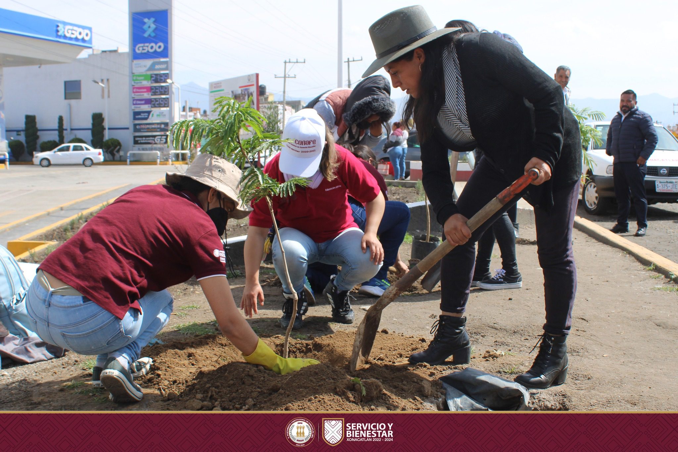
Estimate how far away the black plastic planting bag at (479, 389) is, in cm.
235.8
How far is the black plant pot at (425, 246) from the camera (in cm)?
504.1
